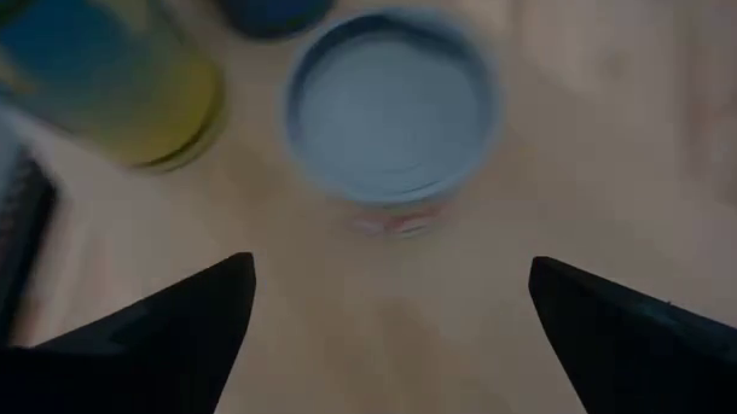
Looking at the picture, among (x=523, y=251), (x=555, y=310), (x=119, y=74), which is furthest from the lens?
(x=523, y=251)

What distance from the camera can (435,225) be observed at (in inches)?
6.01

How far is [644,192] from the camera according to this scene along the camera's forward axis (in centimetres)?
14.9

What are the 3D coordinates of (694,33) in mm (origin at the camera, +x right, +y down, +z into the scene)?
(270, -144, 324)

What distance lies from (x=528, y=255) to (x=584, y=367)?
0.210 ft

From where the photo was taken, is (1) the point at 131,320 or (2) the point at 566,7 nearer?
(1) the point at 131,320

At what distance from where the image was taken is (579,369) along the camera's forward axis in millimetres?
88

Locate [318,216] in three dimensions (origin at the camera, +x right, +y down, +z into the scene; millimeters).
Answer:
(-20, 4, 157)

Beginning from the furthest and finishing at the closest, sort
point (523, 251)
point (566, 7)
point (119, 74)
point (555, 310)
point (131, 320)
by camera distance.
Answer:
1. point (566, 7)
2. point (523, 251)
3. point (119, 74)
4. point (555, 310)
5. point (131, 320)

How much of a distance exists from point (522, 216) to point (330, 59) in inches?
3.62

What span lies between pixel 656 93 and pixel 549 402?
0.295m

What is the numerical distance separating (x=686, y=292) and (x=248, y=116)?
185 mm

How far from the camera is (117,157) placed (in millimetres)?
161

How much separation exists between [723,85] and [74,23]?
419 millimetres

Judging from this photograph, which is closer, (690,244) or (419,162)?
(419,162)

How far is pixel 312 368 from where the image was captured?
5.43 inches

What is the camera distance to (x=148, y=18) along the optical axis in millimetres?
127

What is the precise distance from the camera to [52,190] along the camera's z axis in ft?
1.085

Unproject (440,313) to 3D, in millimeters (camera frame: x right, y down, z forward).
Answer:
(26, 39, 142)

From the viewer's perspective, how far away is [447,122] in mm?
107

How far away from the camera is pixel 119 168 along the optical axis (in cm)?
17.3

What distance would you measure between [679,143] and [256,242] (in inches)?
12.86
